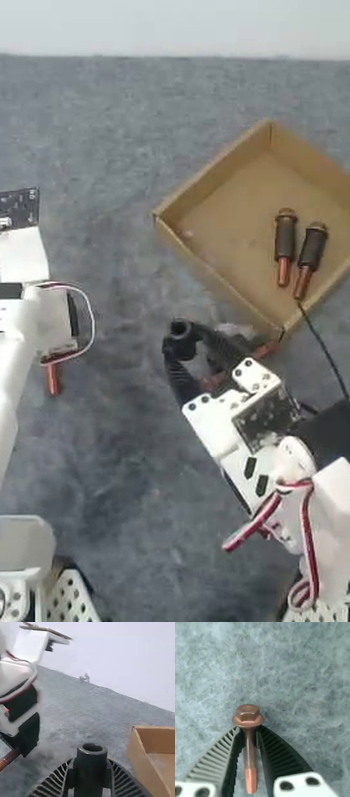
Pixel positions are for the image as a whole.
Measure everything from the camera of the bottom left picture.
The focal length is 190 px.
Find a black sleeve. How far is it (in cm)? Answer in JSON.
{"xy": [90, 778], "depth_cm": 11.1}
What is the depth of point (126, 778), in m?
0.101
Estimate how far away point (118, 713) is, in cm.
35.7
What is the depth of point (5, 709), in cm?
13.4
